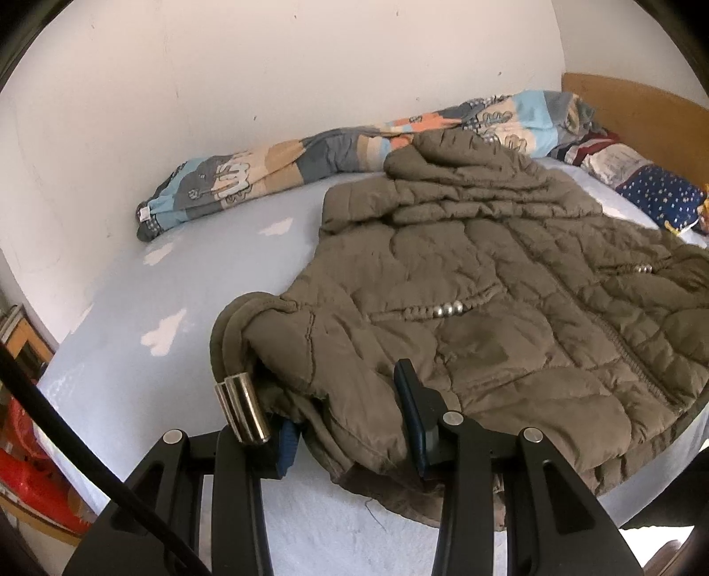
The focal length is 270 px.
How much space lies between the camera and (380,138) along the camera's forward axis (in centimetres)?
68.6

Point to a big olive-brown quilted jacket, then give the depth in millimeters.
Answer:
[509, 311], 209 millimeters

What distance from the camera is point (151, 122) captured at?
73.5cm

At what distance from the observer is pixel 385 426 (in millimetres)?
83

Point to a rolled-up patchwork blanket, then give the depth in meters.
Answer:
[274, 173], 0.714 meters

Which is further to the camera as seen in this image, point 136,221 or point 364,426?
point 136,221

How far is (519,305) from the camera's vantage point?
211 millimetres

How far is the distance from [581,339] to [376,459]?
0.194 metres

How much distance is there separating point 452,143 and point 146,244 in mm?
939

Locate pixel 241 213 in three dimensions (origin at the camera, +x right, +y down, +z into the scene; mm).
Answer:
(-302, -223, 673)

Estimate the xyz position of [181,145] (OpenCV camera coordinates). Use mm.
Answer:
(-816, -715, 966)

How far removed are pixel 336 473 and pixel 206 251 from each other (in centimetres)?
57.0

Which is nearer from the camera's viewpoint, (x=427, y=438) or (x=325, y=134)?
(x=427, y=438)

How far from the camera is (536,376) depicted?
0.498 ft

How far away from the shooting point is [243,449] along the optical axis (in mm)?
65

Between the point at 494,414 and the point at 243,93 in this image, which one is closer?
the point at 494,414

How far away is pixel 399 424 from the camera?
3.33 inches

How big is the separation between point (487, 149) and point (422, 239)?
277mm

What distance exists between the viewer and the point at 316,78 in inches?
35.11
